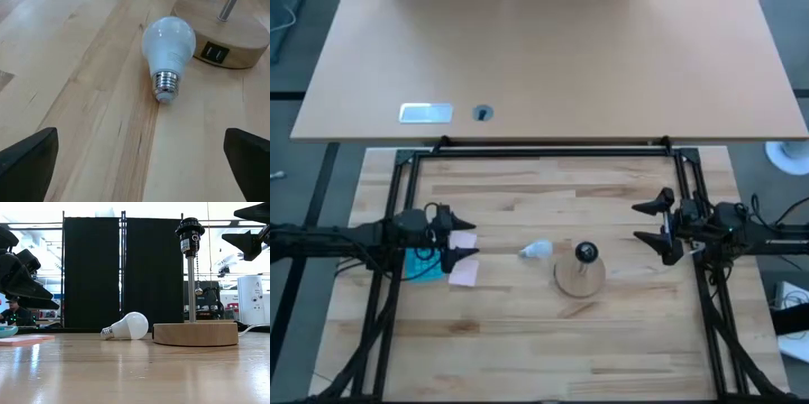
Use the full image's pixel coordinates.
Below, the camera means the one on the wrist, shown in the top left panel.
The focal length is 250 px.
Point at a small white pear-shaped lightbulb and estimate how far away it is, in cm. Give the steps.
Position in the image: (168, 50)
Edges: (146, 59), (189, 59)
Size in the image = 189 - 146 = 43 px
True size: about 4.4 cm
Distance from the camera = focal length * true size / size in the image = 250 * 4.4 / 43 = 25.6 cm
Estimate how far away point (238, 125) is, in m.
0.250
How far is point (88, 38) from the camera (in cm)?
30.6
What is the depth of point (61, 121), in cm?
21.1
